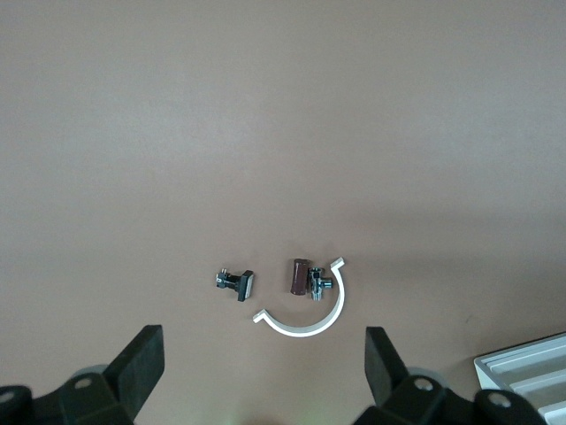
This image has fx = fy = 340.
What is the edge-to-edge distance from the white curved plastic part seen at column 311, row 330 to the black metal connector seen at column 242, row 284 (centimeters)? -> about 3.7 cm
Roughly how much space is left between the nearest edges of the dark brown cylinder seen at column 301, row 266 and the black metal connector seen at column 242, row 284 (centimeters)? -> about 7.1 cm
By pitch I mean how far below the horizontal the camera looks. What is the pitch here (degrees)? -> about 82°
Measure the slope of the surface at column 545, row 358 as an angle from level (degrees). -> about 2°
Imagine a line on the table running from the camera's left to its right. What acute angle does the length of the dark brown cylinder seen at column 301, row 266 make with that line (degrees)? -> about 85°
